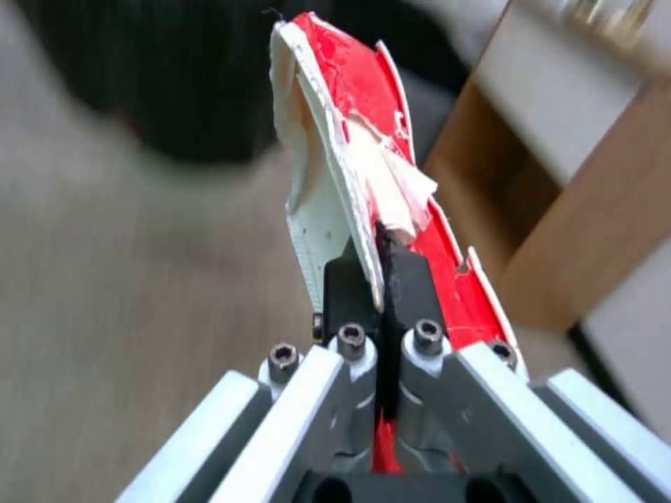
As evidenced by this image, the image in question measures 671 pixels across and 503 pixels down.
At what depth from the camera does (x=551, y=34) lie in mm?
678

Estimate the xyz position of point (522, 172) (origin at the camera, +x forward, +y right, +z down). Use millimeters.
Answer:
(1008, 551, -182)

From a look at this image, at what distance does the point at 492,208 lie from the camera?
0.93 m

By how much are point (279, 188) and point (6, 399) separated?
46.4 centimetres

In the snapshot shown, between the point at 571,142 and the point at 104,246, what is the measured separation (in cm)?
77.5

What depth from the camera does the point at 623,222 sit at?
2.314 ft

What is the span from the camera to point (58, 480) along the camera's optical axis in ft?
1.03

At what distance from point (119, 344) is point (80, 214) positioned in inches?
6.78

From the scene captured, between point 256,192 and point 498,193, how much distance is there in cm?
73.2

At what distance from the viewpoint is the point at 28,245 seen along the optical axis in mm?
417

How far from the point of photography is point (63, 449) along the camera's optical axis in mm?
327

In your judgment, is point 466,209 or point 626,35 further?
point 466,209

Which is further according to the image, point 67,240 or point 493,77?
point 493,77

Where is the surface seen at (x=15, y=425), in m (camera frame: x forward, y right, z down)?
(0.322, -0.306, 0.123)

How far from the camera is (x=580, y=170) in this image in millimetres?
613

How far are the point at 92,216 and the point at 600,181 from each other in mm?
858

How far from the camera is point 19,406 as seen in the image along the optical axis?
0.33 meters

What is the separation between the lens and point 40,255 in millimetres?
417

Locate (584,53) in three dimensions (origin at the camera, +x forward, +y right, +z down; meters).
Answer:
(0.614, 0.449, -0.273)

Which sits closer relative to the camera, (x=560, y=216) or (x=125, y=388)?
(x=125, y=388)

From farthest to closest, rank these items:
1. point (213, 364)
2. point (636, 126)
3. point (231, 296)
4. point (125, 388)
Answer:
point (636, 126) → point (231, 296) → point (213, 364) → point (125, 388)

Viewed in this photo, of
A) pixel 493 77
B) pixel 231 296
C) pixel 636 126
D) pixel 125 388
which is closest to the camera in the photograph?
pixel 125 388

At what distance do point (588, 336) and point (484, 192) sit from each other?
375 millimetres
